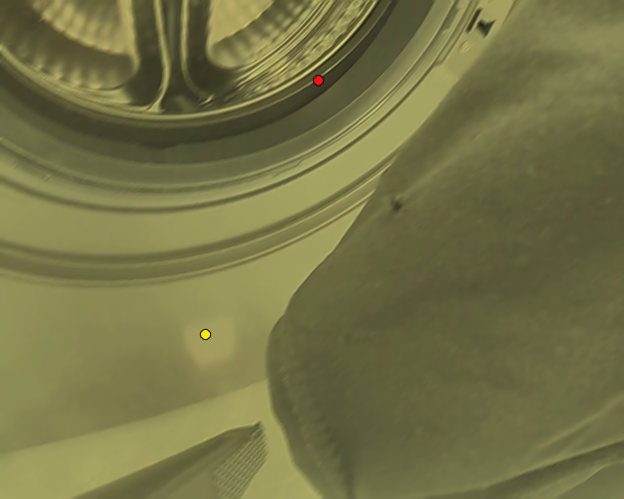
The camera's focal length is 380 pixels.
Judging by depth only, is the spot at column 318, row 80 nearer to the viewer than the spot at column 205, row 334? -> yes
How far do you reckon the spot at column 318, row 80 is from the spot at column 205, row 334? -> 24.4 centimetres
